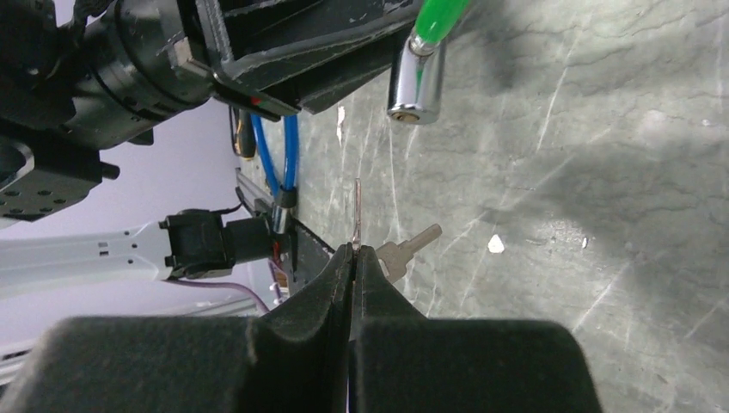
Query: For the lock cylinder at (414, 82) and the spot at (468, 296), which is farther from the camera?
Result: the spot at (468, 296)
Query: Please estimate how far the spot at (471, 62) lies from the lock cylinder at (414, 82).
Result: approx. 43 mm
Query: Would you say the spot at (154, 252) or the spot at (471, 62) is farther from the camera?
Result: the spot at (154, 252)
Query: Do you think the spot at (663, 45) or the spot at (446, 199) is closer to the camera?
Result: the spot at (663, 45)
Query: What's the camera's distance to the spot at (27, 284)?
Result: approx. 370 mm
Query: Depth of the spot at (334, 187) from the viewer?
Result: approx. 338 mm
